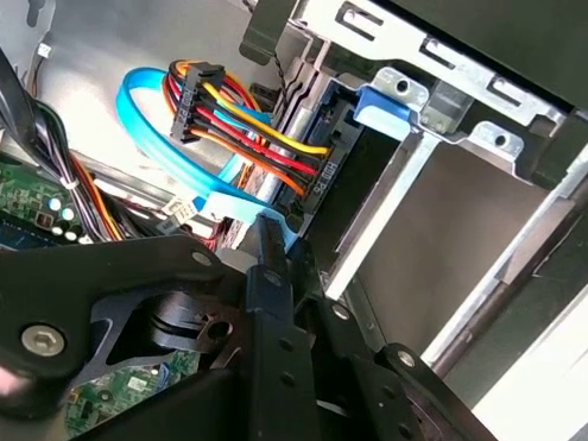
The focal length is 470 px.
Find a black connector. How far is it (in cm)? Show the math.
Pixel: (202, 71)
Edges: (186, 142), (209, 64)
Apparent size = √((209 - 186)² + (142 - 64)²) = 81 px
Real size ≈ 2.5 cm
Distance from the camera = focal length · real size / apparent size = 470 · 2.5 / 81 = 14.5 cm
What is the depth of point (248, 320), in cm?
9.9
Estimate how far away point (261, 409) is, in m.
0.074
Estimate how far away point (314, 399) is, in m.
0.082
